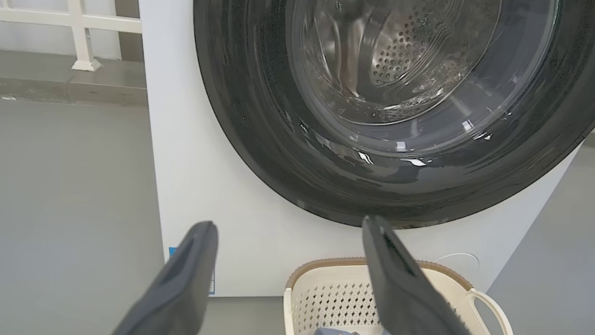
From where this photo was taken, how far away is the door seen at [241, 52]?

14.2 in

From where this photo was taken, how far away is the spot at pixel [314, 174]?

17.3 in

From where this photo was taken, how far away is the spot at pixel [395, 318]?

3.3 in

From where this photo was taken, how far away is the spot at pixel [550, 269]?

30.4 in

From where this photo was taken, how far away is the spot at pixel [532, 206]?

21.7 in

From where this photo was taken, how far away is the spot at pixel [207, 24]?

13.1 in

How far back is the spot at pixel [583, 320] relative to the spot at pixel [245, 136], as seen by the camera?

10.2 in

